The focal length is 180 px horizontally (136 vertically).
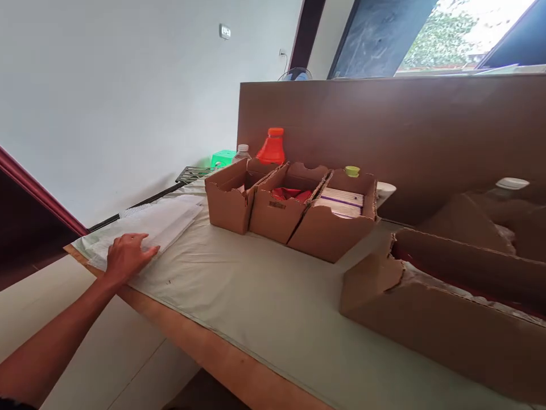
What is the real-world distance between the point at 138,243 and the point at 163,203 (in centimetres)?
26.2

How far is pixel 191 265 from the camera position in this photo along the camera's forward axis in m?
0.374

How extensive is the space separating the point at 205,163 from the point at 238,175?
123.7 centimetres

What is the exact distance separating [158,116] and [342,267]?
2022 millimetres

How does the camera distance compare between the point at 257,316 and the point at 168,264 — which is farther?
the point at 168,264

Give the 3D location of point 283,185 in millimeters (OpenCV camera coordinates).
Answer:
(30, -82, 604)

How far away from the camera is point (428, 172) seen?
3.076 ft

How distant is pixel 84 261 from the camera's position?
326 millimetres

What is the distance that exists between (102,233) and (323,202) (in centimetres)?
59.9

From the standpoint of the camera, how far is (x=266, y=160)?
54.0 centimetres

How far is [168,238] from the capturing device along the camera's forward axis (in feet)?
1.341

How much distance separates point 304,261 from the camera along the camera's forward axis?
45.9cm

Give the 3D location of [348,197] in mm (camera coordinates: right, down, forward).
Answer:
(180, -24, 523)

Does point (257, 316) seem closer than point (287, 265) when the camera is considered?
Yes

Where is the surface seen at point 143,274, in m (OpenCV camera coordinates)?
(-0.277, 0.202, 0.330)

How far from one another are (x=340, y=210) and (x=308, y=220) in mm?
105

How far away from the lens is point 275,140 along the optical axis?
0.523 meters

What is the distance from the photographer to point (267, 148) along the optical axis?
1.747ft

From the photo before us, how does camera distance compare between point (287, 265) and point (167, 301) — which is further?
point (287, 265)

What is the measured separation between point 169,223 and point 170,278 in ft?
0.593

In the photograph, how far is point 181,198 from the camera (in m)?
0.563
